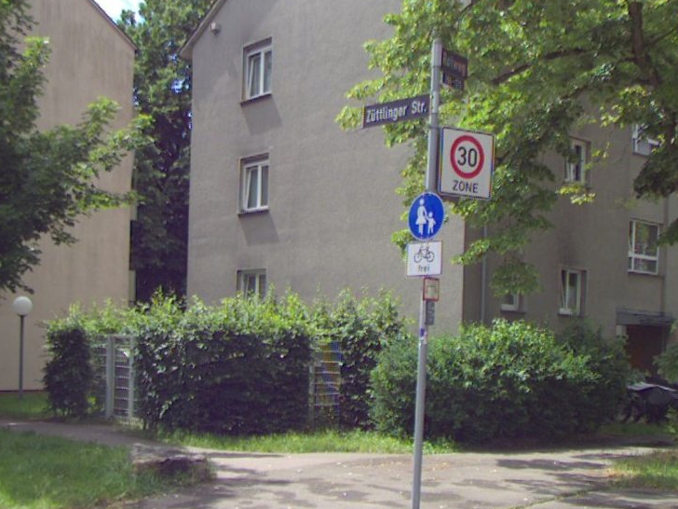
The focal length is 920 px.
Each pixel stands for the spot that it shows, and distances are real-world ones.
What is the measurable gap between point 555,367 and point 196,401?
6.06m

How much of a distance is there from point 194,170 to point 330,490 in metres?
16.5

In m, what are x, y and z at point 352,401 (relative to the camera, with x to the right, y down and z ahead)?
(0.26, 2.81, 18.46)

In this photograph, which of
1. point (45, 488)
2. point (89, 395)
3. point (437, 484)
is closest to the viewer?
point (45, 488)

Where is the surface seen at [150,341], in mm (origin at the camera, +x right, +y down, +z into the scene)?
(-3279, 1440, 15793)

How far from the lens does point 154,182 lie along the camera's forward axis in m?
39.7

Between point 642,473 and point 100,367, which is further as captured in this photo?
point 100,367

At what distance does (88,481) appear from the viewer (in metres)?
9.64

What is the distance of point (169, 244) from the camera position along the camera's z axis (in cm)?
4111

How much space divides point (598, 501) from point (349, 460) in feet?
12.4

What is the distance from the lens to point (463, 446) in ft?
49.3

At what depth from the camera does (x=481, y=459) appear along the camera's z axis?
43.2 ft

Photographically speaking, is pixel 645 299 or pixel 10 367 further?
pixel 10 367

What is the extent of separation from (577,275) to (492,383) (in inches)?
281

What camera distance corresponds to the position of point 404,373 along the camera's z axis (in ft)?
51.2

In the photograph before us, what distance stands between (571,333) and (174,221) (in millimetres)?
27993

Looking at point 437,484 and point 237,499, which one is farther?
point 437,484

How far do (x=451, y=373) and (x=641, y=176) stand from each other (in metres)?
4.06

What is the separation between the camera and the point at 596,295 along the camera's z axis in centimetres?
2162

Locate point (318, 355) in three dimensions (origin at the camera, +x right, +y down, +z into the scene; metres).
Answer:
(-0.38, 1.76, 16.70)

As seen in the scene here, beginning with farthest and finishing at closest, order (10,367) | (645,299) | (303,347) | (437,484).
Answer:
1. (10,367)
2. (645,299)
3. (303,347)
4. (437,484)

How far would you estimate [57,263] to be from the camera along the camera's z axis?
29695mm

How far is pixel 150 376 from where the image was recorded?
15803mm
